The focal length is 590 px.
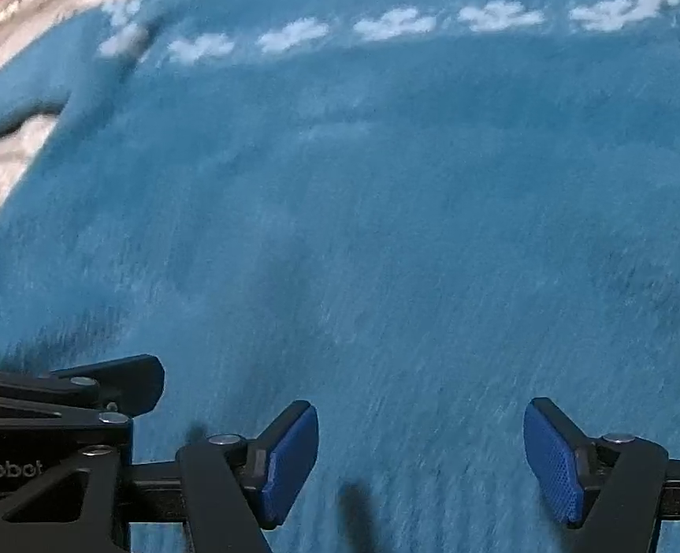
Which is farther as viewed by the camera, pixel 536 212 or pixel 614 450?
pixel 536 212

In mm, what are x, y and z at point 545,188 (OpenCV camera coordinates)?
(84, -37, 229)

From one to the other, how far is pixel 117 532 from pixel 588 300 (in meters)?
0.168

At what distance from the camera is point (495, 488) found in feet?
0.540

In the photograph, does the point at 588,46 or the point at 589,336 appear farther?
the point at 588,46

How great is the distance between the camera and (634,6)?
1.037 ft

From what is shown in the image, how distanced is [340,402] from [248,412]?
3.3 centimetres

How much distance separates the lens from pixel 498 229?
0.725 feet

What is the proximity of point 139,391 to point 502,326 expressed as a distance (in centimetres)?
12.0

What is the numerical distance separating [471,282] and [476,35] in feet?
0.658

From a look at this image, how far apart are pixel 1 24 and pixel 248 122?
0.527 meters

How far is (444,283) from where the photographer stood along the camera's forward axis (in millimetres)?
211

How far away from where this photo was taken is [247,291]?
0.235 meters

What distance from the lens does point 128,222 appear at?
288 mm

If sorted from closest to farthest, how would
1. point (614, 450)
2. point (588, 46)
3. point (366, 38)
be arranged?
point (614, 450) → point (588, 46) → point (366, 38)

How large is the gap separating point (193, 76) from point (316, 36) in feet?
0.286

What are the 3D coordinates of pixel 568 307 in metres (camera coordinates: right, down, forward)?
(0.078, 0.011, 0.190)

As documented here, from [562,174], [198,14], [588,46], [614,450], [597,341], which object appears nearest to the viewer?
[614,450]

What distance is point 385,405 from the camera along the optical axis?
18.8 centimetres

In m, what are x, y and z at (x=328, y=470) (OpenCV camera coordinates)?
(-0.005, 0.061, 0.181)

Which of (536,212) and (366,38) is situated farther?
(366,38)

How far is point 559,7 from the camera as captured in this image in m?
0.338

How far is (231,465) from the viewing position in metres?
0.093
